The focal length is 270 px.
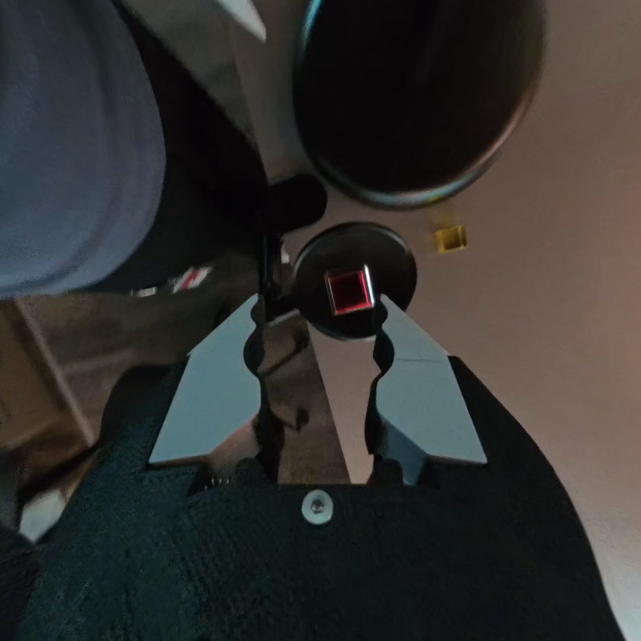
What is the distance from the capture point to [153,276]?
42.1 cm

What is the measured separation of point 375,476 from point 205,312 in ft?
4.37

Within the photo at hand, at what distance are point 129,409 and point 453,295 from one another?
33.91 inches

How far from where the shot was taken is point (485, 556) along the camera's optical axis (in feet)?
0.14

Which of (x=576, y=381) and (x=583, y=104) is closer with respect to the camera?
(x=583, y=104)

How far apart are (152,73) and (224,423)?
39.7 centimetres

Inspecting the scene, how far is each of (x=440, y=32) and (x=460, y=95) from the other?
0.239 feet

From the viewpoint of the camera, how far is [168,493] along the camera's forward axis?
0.06 m

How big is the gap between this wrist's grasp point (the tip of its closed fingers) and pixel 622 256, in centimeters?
38.7

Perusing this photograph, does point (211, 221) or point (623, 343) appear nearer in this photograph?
point (623, 343)

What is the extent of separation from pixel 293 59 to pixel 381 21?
0.297 ft

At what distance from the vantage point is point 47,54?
0.19 metres

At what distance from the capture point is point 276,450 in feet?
2.48

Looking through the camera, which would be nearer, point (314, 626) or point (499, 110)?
point (314, 626)

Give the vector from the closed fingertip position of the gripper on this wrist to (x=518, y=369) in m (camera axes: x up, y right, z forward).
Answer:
(-0.078, 0.261, 0.200)

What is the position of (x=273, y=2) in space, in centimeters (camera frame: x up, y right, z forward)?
(33.4, -5.0, 28.2)

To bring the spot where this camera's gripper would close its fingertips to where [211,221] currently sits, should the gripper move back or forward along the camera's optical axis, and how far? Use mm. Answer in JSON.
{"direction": "forward", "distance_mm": 288}

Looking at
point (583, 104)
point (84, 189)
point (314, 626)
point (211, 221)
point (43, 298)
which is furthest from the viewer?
point (43, 298)

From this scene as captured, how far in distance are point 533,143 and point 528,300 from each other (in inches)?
6.86

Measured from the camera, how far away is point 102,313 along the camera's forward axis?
52.01 inches

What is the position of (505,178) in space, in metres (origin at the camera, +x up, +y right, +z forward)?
(0.159, 0.208, 0.302)

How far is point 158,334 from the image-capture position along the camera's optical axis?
1.32 metres

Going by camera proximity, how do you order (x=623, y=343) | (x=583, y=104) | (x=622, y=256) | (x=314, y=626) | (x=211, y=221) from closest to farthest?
(x=314, y=626)
(x=583, y=104)
(x=622, y=256)
(x=623, y=343)
(x=211, y=221)

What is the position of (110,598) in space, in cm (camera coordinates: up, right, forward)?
(-4.1, -3.1, 4.0)

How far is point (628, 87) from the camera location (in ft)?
0.89

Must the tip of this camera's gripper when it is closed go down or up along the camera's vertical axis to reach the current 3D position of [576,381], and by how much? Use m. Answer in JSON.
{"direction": "down", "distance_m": 0.093}

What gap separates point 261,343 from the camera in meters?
0.11
